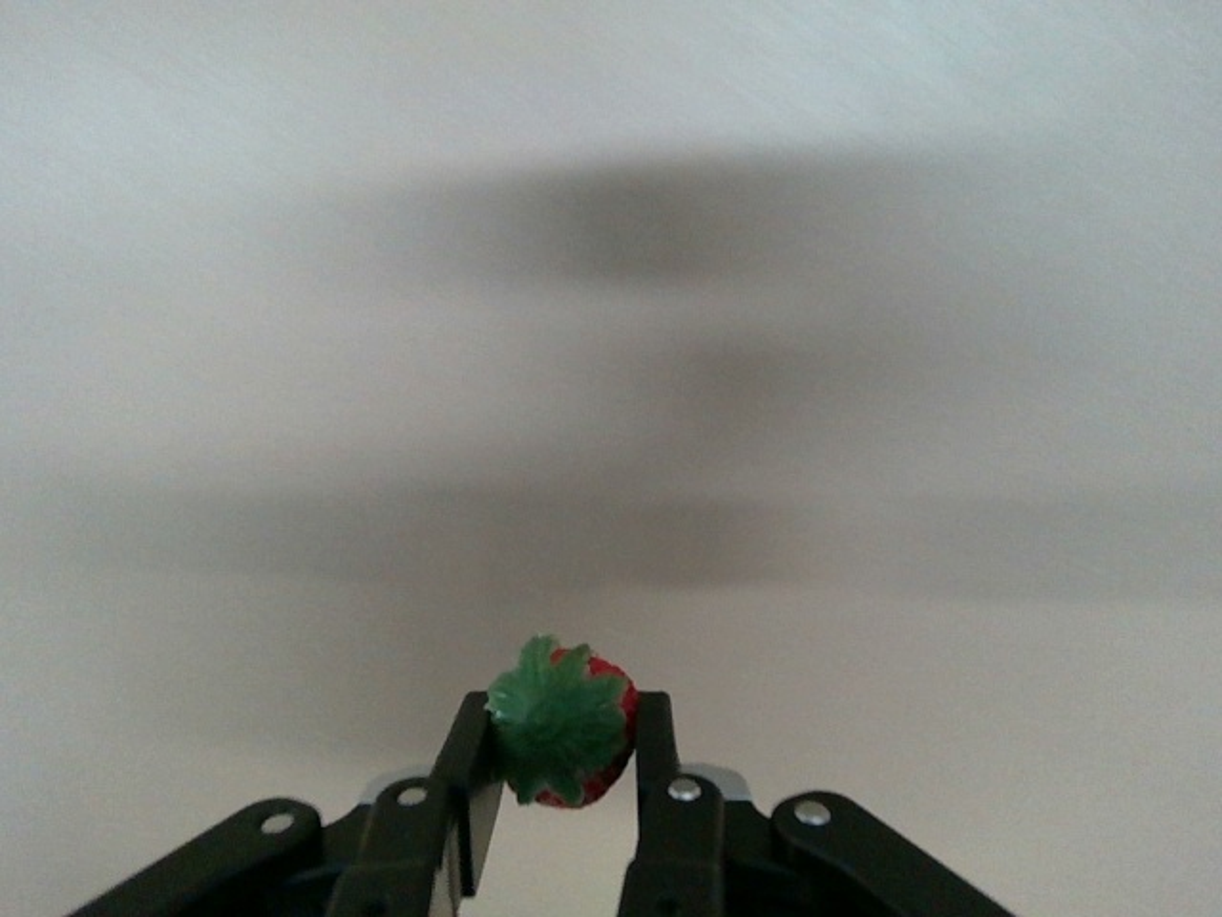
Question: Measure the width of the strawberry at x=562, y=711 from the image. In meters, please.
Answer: ~0.028m

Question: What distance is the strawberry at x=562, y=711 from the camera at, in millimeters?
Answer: ~139mm

